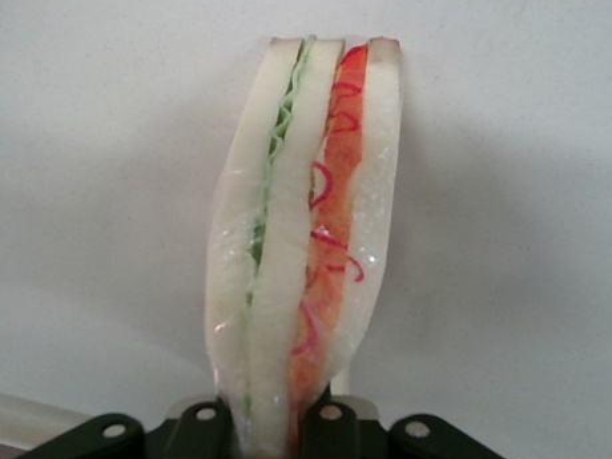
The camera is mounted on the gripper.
sandwich position in the image:
[300, 242]
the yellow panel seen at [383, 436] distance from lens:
no yellow panel in this image
camera depth of the surface at [79, 212]:
21.7 cm
